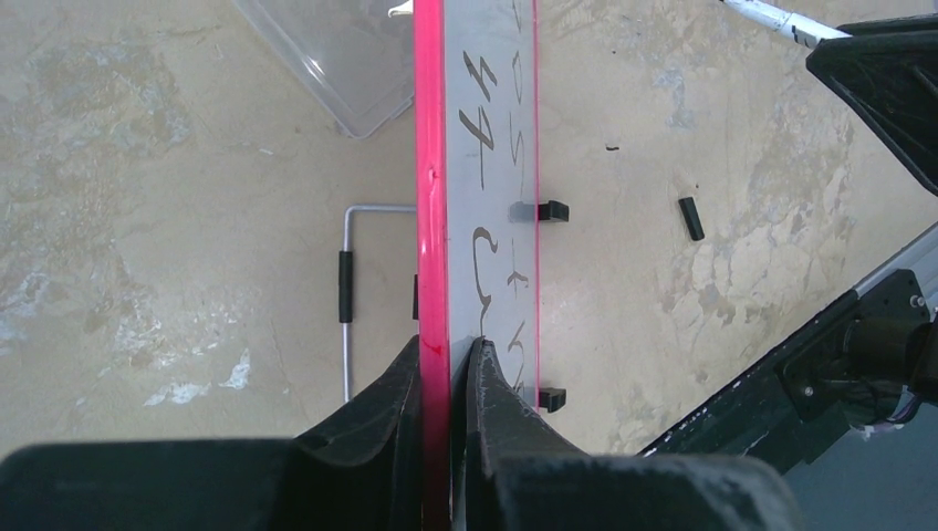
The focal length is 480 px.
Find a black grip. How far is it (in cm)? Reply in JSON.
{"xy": [343, 253], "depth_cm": 34.9}
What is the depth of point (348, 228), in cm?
35.2
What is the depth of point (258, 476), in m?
0.036
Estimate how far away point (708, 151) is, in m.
0.439
